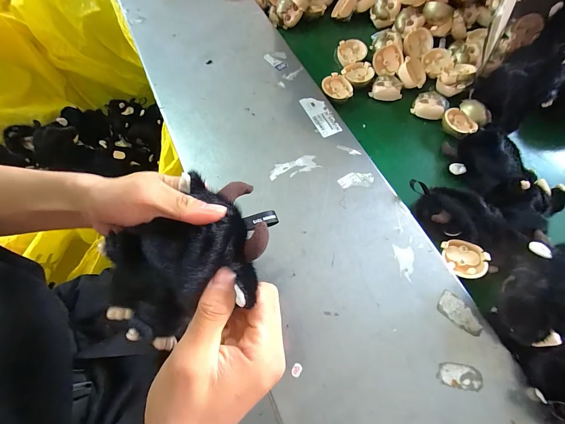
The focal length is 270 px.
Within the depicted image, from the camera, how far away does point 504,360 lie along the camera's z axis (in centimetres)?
28.3

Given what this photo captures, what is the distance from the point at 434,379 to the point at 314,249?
17.6cm

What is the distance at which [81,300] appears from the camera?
37.2 centimetres

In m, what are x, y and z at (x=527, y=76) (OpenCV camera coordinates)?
(0.334, -0.185, 0.373)

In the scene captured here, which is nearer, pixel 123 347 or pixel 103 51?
pixel 123 347

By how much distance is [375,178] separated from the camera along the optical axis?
0.370m

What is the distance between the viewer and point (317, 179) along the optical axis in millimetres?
367

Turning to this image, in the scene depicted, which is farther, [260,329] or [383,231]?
[383,231]

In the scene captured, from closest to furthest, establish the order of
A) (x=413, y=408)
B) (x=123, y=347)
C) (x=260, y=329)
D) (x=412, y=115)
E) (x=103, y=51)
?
(x=260, y=329) → (x=413, y=408) → (x=123, y=347) → (x=412, y=115) → (x=103, y=51)

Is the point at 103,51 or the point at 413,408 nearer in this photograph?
the point at 413,408

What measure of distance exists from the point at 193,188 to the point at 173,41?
418 mm

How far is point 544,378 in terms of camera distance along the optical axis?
262 mm

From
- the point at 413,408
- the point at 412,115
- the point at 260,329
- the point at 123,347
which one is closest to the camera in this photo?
the point at 260,329

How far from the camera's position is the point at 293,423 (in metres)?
0.263

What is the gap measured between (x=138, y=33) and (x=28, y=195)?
39.5 cm

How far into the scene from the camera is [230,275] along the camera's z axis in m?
0.189

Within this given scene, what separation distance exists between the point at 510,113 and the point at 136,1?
67.7cm

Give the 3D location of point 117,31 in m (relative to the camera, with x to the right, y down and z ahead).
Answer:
(-0.447, -0.488, 0.741)

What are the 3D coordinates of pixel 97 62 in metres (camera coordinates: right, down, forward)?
(-0.506, -0.408, 0.748)

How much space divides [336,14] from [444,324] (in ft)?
1.792

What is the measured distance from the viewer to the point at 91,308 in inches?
14.01

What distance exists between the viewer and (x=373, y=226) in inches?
13.46

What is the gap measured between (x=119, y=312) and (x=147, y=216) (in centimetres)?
8.6
